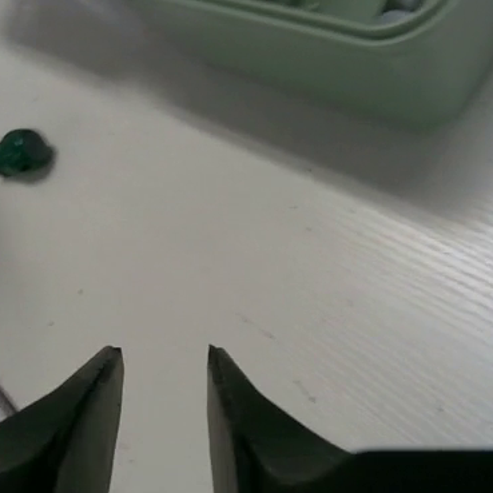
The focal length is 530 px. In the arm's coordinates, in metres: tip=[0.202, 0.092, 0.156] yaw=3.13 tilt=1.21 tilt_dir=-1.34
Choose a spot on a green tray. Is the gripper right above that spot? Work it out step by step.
Green tray: pixel (413, 72)
Going straight down, the gripper lands at: (324, 394)
Error right in the image ≈ 0.067 m
Error up in the image ≈ 0.116 m
Image right, in the arm's axes = (cos(yaw), sin(yaw)) = (cos(3.13), sin(3.13)) = (-1.000, 0.012)
Image up, in the arm's axes = (-sin(yaw), cos(yaw)) = (-0.012, -1.000)
Move = error right × image right + error up × image up = 0.067 × (-1.000, 0.012) + 0.116 × (-0.012, -1.000) = (-0.068, -0.115) m
Goal = tip + move = (0.202, 0.092) + (-0.068, -0.115) = (0.134, -0.023) m
Distance to move = √((-0.068)² + (-0.115)²) = 0.134 m
Lined up (within 0.02 m)? 0.134 ≥ 0.02, so no
